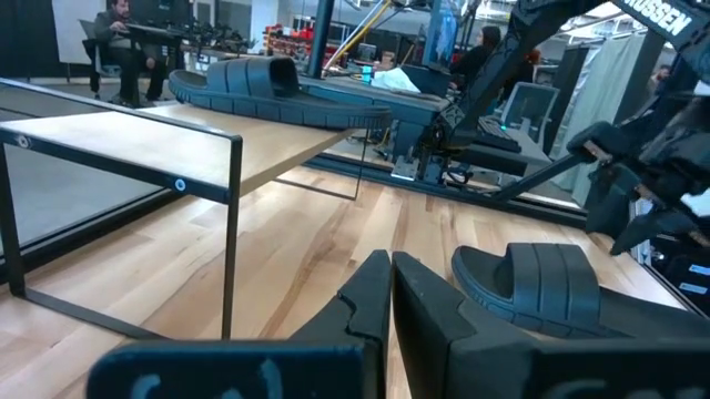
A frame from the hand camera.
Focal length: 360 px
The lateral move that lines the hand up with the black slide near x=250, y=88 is 145 mm left.
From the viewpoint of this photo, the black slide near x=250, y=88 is 441 mm away.
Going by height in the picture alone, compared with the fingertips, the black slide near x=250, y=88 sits higher.
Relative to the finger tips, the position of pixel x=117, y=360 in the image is lower.
